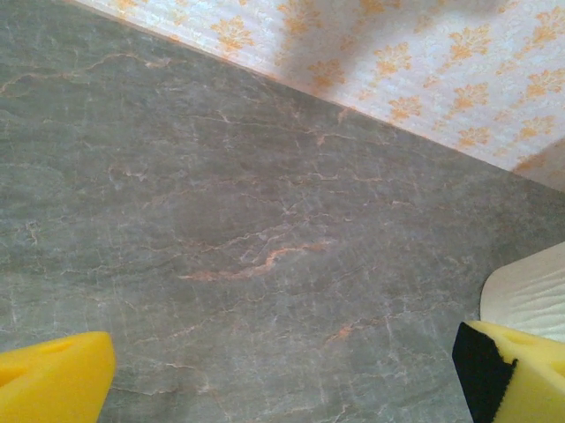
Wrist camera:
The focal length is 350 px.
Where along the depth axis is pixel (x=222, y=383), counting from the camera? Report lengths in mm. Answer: About 311 mm.
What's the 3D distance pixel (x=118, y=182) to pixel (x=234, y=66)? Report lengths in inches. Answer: Somewhere around 9.7 in.
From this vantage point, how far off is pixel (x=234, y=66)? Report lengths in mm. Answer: It's 492 mm away.
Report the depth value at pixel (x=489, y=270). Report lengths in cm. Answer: About 51.4 cm.
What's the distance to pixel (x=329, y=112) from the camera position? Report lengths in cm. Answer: Roughly 52.9 cm.
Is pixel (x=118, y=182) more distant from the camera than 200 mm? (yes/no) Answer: yes
